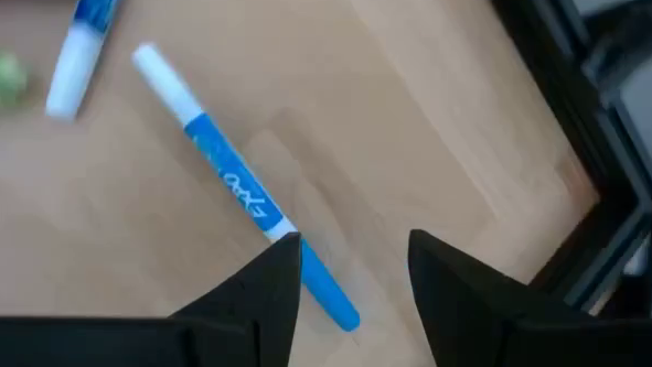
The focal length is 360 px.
is the surface at (85, 24) behind the surface at (376, 223) depth-wise

No.

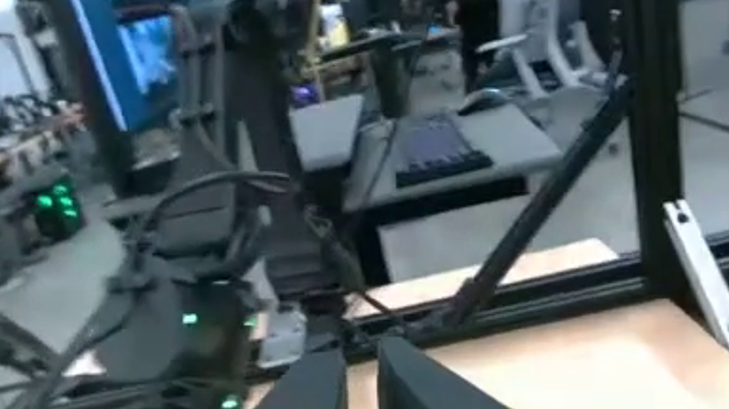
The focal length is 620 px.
is the surface at (231, 217) behind the surface at (650, 233) depth-wise

No.

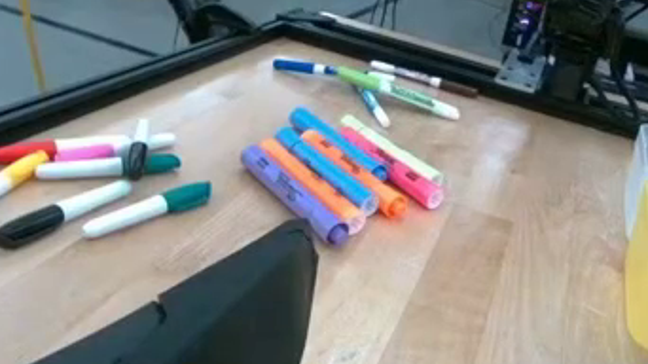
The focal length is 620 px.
is the surface at (364, 217) behind the surface at (506, 107) depth-wise

No.

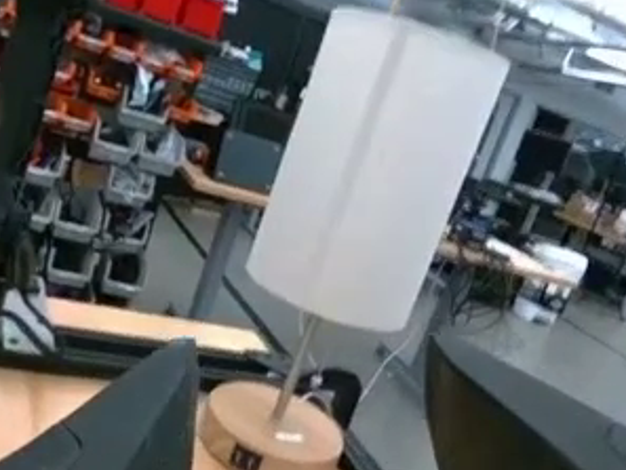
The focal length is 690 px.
is the surface at (253, 378) behind the surface at (180, 275) depth-wise

No.

